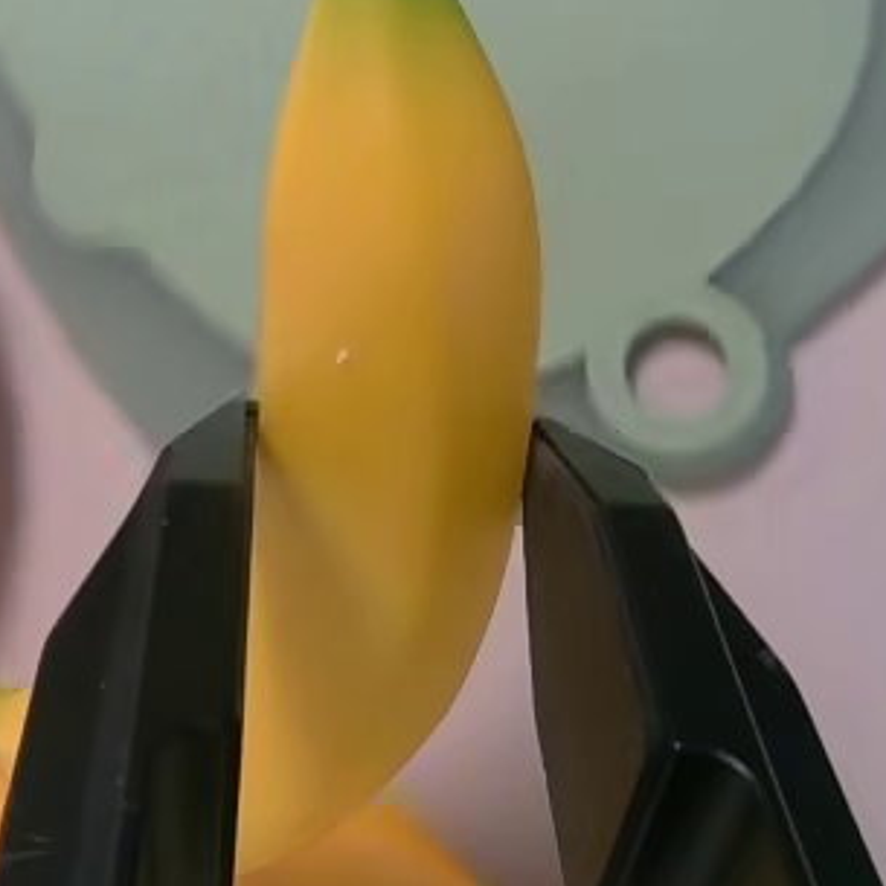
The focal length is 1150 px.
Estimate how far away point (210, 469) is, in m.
0.11
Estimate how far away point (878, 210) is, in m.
0.22
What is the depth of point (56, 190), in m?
0.28
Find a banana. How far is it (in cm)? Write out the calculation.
Pixel: (384, 419)
Endpoints: (256, 424), (526, 436)
Apparent span = √((526 − 256)² + (436 − 424)²) = 270 px
Real span ≈ 2.9 cm
Distance from the camera = focal length × real span ÷ apparent span = 1150 × 2.9 ÷ 270 = 12.4 cm
